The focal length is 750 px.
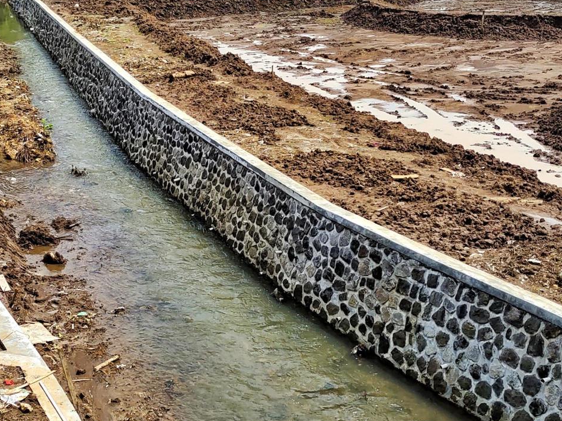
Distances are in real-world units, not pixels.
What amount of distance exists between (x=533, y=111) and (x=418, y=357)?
425 inches

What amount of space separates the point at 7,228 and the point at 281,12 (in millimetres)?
25333

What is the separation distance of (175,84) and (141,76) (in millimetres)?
1387

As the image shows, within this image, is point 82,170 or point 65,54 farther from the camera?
point 65,54

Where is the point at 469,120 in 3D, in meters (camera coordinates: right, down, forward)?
(4.37, -2.10, 18.02)

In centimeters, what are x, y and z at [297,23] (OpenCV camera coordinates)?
(66, -809, 3277)

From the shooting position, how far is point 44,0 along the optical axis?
35.4 meters

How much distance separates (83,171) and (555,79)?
13488 mm

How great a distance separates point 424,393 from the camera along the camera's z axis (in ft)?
31.3

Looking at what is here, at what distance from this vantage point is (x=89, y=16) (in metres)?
30.1

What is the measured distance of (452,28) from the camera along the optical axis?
29886 mm

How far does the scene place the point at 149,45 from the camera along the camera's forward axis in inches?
967

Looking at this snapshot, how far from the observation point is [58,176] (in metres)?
16.6

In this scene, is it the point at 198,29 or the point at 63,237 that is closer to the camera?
the point at 63,237

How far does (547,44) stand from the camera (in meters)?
27.2

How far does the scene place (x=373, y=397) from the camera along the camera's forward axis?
9.55 metres

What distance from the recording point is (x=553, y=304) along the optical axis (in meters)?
8.40

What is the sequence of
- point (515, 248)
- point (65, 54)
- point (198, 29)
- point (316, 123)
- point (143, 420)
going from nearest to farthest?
point (143, 420), point (515, 248), point (316, 123), point (65, 54), point (198, 29)

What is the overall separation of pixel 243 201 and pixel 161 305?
2.46m

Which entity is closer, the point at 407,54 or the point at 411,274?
the point at 411,274

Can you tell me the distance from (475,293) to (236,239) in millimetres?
5206

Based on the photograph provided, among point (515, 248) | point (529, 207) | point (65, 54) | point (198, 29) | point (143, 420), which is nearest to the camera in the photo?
point (143, 420)

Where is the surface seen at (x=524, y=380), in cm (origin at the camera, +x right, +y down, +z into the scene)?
(264, 186, 846)
